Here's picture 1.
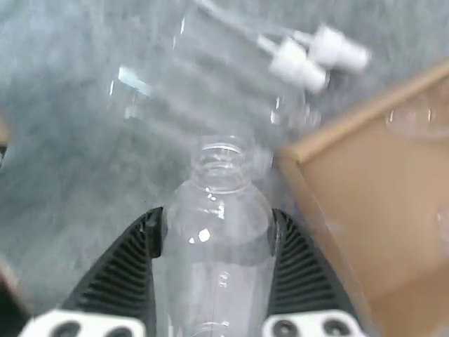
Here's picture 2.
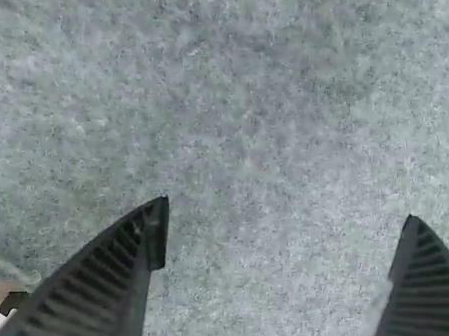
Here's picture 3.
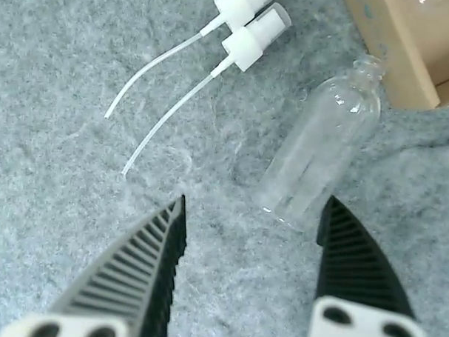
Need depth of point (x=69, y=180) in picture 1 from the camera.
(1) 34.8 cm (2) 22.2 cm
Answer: (2) 22.2 cm
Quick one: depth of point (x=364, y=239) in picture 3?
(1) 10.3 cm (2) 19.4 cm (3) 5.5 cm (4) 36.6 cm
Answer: (1) 10.3 cm
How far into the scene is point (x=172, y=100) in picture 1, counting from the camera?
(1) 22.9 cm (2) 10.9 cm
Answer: (1) 22.9 cm
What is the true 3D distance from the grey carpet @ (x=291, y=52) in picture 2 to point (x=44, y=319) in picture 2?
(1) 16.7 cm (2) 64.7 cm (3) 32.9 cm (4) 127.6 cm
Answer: (1) 16.7 cm
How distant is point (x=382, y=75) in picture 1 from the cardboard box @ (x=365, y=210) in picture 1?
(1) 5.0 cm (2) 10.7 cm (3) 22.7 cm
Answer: (2) 10.7 cm
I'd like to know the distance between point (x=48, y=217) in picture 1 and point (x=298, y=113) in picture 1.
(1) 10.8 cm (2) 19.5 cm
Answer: (2) 19.5 cm
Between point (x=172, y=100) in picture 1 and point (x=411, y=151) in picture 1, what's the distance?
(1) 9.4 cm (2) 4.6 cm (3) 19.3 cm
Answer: (3) 19.3 cm
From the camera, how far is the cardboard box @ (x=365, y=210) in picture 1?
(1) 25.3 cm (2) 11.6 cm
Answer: (1) 25.3 cm
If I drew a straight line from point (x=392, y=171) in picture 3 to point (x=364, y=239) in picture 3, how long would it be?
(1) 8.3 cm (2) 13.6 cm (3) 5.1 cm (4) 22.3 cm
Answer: (2) 13.6 cm
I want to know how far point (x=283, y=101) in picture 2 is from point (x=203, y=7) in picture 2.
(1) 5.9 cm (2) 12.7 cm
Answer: (1) 5.9 cm
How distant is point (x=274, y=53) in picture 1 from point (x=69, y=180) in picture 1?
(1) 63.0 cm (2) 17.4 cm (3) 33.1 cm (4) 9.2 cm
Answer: (2) 17.4 cm
